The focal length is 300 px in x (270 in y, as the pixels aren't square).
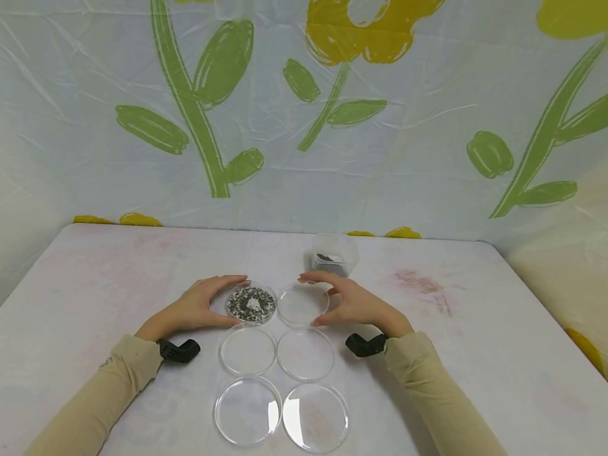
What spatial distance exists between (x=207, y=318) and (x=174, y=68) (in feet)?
1.38

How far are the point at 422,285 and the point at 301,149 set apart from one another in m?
0.39

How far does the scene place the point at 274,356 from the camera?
468 millimetres

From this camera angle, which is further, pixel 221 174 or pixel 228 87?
pixel 221 174

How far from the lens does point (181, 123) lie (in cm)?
48.1

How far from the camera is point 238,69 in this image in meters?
0.43

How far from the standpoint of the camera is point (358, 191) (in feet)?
2.02

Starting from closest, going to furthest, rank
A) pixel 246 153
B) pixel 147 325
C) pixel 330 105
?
1. pixel 147 325
2. pixel 330 105
3. pixel 246 153

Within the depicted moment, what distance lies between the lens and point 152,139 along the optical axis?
489 mm

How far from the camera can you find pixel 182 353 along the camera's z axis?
16.63 inches

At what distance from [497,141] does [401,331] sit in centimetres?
41.2

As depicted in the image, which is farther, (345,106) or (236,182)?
(236,182)

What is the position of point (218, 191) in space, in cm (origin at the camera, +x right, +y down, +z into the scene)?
(-17.5, -8.2, 59.4)

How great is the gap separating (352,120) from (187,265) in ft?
1.41

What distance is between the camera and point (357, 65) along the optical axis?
438 millimetres

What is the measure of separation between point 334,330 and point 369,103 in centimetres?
41.7

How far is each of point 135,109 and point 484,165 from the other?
638mm

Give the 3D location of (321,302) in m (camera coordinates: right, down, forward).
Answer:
(0.033, 0.154, 0.565)

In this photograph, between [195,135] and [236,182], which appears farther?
[236,182]

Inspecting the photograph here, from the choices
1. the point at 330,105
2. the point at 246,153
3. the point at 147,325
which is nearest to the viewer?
the point at 147,325

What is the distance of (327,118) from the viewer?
1.621 ft

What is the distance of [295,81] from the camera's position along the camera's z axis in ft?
1.47

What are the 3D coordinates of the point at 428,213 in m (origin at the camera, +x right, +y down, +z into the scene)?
(0.279, -0.037, 0.700)
